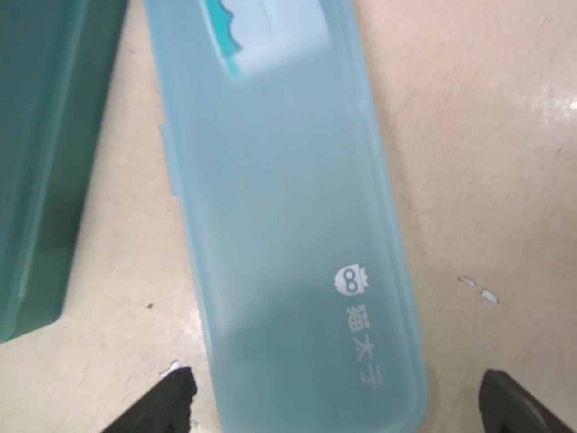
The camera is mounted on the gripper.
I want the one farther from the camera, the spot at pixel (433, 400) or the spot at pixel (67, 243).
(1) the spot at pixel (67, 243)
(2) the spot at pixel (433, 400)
1

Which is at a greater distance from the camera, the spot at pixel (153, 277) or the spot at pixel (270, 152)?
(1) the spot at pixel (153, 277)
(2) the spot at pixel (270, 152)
1

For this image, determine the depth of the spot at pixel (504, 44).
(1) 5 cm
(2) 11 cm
2

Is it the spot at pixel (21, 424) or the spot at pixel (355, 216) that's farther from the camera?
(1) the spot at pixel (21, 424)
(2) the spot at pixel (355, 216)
1

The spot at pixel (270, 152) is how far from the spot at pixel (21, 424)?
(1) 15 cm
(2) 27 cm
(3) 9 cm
1

